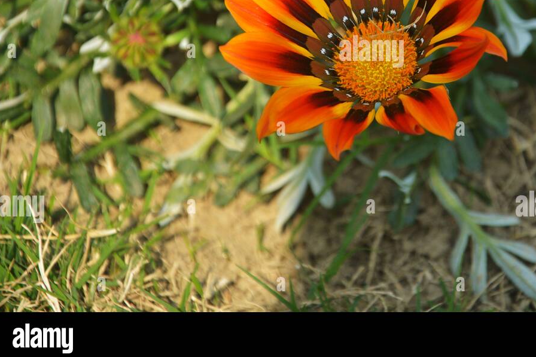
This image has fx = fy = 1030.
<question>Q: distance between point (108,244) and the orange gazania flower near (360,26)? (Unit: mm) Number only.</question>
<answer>115</answer>
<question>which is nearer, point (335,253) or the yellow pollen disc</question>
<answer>yellow pollen disc</answer>
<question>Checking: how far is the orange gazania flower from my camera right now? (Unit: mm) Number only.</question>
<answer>289</answer>
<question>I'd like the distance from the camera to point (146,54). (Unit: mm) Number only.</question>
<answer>332</answer>
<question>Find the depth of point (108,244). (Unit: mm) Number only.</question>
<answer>332</answer>
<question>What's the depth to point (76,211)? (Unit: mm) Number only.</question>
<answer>340</answer>
